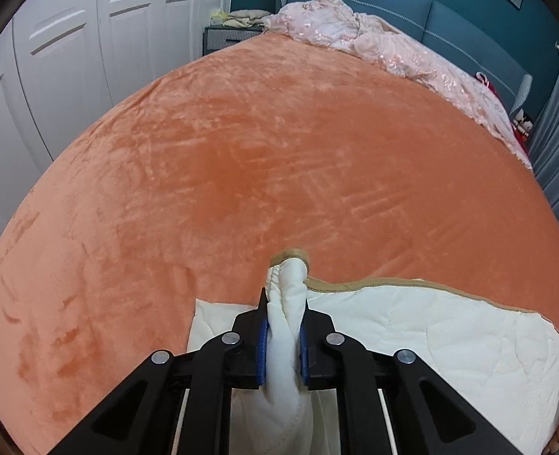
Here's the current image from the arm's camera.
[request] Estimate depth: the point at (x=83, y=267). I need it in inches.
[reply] around 6.2 inches
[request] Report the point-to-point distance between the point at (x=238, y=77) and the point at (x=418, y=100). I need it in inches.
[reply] around 23.7 inches
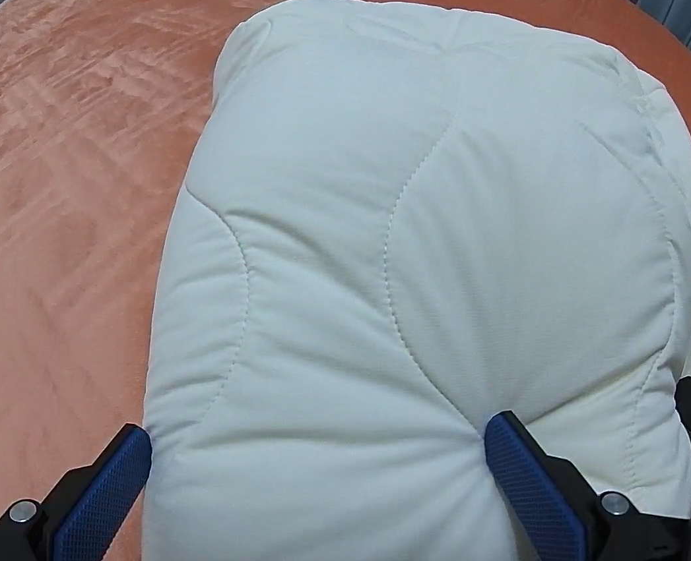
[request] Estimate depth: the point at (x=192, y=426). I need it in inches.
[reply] around 4.0 inches
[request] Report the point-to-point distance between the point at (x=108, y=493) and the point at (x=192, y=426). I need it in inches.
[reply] around 1.3 inches
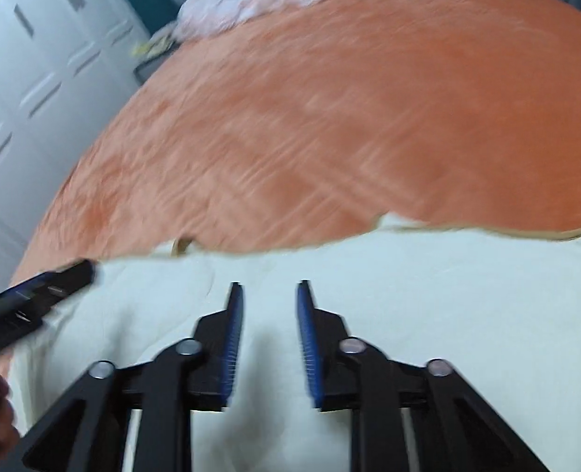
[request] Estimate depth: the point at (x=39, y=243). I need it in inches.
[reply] around 16.9 inches
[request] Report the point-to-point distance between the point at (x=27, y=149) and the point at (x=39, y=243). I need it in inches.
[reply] around 32.1 inches
